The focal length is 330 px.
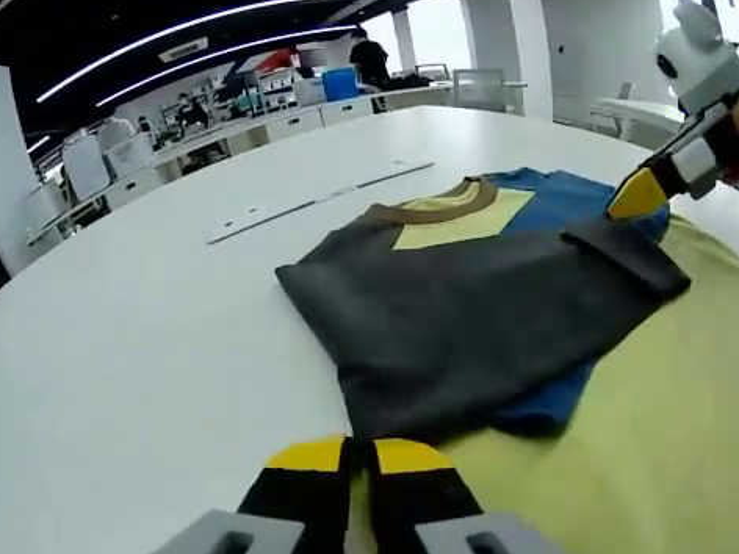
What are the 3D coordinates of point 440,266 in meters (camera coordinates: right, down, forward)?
(0.044, -0.007, 0.203)

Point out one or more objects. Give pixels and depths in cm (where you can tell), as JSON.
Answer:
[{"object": "T-shirt", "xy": [467, 321], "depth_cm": 15.8}, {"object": "white table", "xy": [105, 352], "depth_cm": 19.3}, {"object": "yellow-green template", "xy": [684, 446]}]

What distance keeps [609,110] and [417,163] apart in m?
2.030

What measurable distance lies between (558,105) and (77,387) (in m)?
5.688

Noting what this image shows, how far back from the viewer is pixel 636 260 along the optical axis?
6.46 inches

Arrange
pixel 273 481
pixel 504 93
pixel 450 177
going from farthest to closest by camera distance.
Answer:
1. pixel 504 93
2. pixel 450 177
3. pixel 273 481

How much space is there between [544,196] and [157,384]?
0.344 metres

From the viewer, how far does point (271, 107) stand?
500.2 cm

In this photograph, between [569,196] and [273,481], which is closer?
[273,481]

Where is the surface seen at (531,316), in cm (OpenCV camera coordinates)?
(8.3, 1.9, 15.4)

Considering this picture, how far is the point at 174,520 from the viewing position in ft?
0.302

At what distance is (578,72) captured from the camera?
340.4cm

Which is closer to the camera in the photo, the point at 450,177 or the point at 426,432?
the point at 426,432

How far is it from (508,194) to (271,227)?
0.765 ft

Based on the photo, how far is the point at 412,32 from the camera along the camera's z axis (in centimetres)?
496.9

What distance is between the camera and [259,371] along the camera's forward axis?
0.161 meters

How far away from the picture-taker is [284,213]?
0.344 m

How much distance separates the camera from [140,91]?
4.563m
